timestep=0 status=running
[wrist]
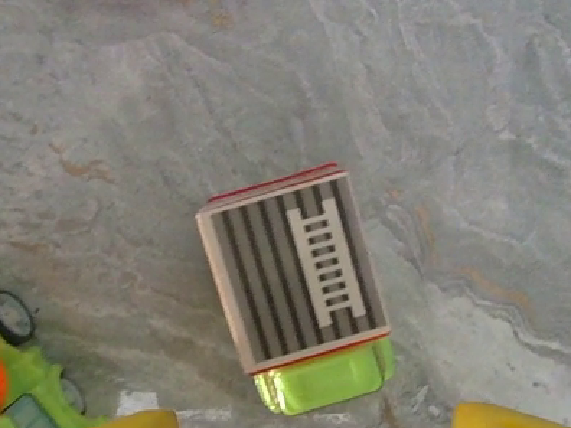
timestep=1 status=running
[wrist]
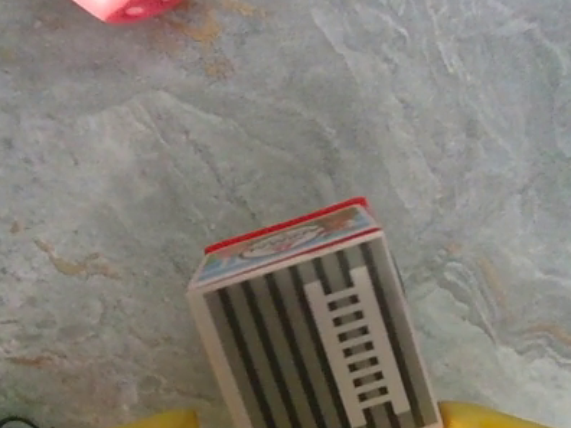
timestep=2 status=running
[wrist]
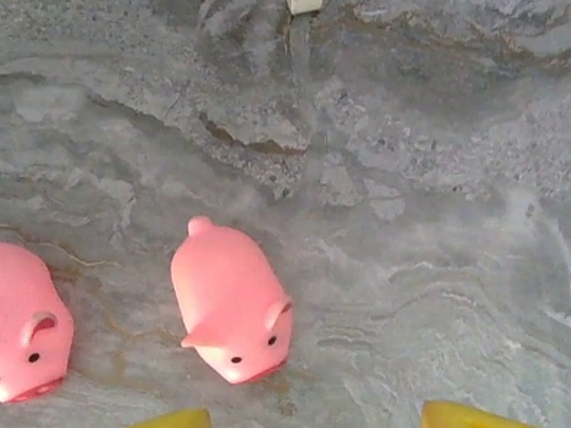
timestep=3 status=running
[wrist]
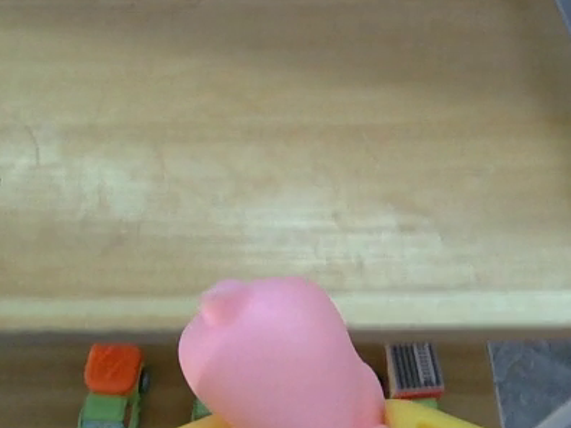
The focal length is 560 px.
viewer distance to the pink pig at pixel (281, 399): 7 centimetres
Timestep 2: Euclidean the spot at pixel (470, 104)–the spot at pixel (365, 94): 4 centimetres
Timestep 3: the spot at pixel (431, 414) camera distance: 8 centimetres
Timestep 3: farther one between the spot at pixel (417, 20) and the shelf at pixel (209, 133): The spot at pixel (417, 20)
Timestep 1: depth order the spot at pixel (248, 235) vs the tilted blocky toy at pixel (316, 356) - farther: The spot at pixel (248, 235)
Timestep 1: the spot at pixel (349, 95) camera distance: 10 centimetres
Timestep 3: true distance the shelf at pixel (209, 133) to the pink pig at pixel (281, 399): 13 centimetres
